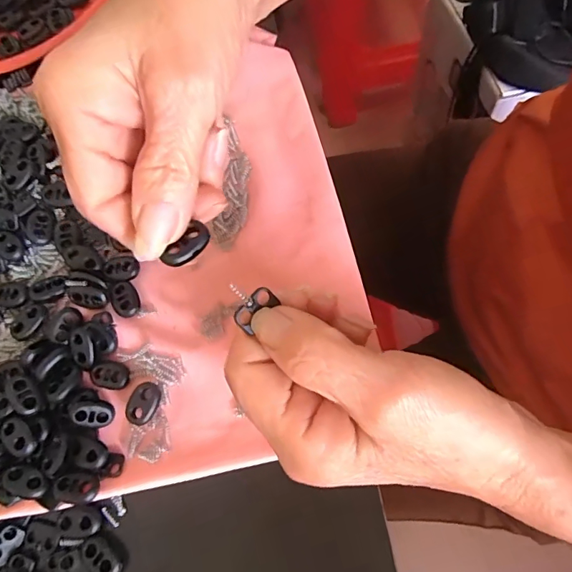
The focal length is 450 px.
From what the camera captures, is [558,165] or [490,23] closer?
[558,165]

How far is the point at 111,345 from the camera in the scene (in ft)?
0.806

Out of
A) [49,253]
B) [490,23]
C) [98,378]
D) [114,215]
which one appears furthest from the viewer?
[490,23]

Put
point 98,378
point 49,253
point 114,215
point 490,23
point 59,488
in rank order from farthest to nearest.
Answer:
point 490,23, point 49,253, point 98,378, point 59,488, point 114,215

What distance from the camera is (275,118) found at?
0.903 ft

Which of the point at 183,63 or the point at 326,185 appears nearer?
the point at 183,63

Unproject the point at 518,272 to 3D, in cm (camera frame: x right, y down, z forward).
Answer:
(16.3, -0.9, 31.6)

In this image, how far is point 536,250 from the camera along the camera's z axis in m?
0.303

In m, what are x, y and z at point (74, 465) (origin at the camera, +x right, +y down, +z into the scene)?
(-0.104, 0.088, 0.221)

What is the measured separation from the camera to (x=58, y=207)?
0.268 meters

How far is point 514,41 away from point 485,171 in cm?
35.2

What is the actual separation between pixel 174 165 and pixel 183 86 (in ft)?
0.087

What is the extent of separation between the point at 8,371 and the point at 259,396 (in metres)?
0.160

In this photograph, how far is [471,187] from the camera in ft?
1.236

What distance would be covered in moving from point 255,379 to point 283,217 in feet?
0.384

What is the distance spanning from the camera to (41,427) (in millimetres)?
228

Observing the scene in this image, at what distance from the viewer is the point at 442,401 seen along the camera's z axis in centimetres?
14.7

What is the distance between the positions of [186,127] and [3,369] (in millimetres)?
174

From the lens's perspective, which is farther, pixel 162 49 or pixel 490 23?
pixel 490 23

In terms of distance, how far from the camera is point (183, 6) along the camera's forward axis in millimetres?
153

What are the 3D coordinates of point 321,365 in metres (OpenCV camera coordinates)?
(0.012, 0.026, 0.148)

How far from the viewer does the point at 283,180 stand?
263 mm

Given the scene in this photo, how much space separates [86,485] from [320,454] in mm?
131
